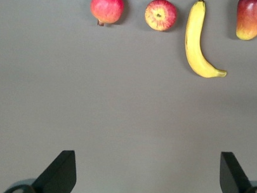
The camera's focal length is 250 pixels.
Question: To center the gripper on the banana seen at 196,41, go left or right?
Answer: Right

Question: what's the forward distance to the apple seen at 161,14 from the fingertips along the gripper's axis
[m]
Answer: 0.395 metres

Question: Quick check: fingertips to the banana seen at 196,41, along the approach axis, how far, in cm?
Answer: 42.1 centimetres

